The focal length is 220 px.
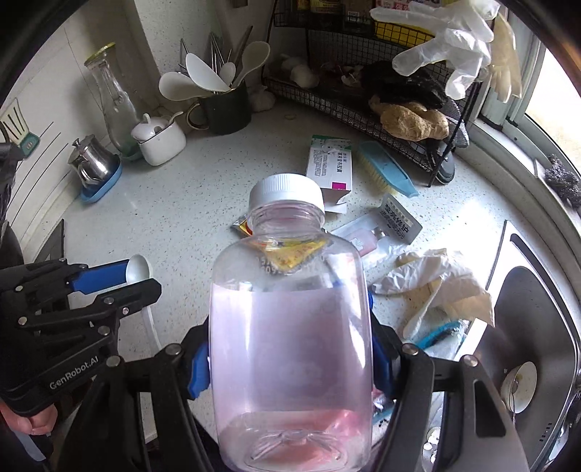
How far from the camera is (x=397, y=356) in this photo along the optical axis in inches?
2.71

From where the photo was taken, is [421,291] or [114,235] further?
[114,235]

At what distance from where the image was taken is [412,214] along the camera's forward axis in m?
0.245

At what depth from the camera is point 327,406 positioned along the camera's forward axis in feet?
0.196

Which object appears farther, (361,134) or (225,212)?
(361,134)

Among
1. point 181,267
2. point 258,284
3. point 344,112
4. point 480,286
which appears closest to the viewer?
point 258,284

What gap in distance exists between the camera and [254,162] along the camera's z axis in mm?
300

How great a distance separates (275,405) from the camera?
6.1cm

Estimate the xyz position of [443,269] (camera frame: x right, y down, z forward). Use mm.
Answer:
(139, 22, 170)

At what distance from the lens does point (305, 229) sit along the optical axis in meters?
0.086

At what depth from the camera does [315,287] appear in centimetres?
7.4

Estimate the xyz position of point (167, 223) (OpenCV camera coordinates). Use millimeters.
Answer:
(-168, -31, 263)

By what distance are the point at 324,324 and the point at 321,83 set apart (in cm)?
38.0

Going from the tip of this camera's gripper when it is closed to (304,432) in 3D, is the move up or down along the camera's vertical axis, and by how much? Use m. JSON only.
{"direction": "down", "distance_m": 0.026}

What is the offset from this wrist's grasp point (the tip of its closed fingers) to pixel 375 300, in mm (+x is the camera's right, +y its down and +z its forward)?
(80, 17, 74)

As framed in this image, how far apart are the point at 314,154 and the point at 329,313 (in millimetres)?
240

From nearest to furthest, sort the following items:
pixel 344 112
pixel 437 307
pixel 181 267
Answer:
pixel 437 307 < pixel 181 267 < pixel 344 112

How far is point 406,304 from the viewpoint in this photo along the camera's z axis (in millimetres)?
197

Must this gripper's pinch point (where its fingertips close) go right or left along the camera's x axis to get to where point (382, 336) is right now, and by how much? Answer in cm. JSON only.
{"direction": "right", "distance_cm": 3.5}

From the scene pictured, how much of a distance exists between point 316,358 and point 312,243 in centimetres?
4.0

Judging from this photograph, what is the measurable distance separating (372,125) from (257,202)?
274 mm

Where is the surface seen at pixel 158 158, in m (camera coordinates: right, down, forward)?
(-0.226, -0.149, 0.301)

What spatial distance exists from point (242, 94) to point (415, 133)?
27.0 cm

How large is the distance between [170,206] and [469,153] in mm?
497

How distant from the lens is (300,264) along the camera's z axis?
0.076 metres

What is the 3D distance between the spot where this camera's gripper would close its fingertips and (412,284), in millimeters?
126

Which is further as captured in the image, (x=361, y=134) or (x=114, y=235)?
(x=361, y=134)
